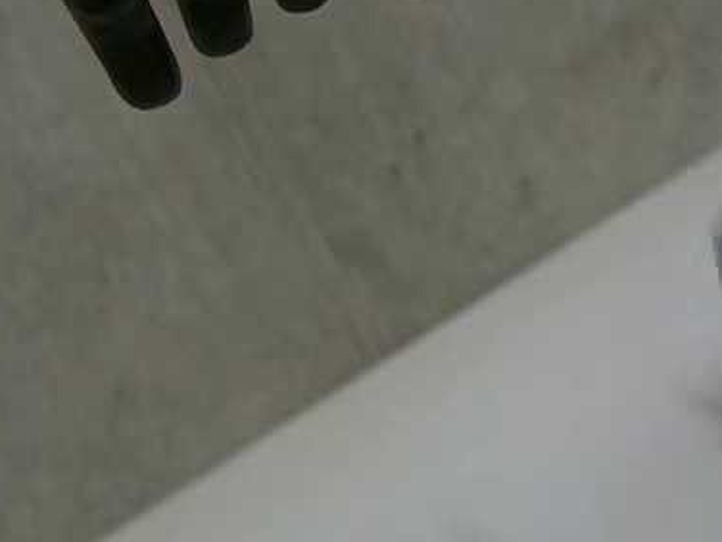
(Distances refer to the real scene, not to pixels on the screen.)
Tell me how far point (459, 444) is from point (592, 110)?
44.5 centimetres

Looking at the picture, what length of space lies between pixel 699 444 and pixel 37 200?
0.527 meters

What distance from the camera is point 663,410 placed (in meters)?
0.385

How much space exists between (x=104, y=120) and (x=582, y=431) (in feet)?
1.503

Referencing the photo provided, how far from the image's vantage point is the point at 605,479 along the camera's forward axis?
35.7 centimetres

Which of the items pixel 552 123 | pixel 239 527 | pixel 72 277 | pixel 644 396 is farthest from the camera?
pixel 552 123

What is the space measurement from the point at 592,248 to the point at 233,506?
1.306 ft

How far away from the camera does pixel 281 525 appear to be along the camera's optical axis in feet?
1.645

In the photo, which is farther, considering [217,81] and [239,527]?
[217,81]

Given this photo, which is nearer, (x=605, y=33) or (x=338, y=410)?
(x=338, y=410)

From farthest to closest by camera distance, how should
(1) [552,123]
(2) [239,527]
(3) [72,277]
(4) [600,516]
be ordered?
(1) [552,123]
(3) [72,277]
(2) [239,527]
(4) [600,516]

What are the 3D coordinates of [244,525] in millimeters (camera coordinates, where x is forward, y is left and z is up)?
(532, 79, -177)

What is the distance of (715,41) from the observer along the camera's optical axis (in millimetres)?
805

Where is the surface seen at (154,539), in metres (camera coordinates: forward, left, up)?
(0.598, 0.158, -0.207)

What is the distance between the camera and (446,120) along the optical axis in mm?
724

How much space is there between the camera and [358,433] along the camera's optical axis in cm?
58.2

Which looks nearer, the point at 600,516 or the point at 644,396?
the point at 600,516

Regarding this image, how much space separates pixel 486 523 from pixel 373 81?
448 mm

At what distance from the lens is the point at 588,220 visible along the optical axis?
774mm

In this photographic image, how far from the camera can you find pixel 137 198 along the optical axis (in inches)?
25.71

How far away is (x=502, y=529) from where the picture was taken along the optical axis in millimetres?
365

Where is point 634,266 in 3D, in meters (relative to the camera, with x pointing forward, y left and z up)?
(0.602, -0.226, 0.004)

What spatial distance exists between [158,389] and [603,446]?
41.3cm
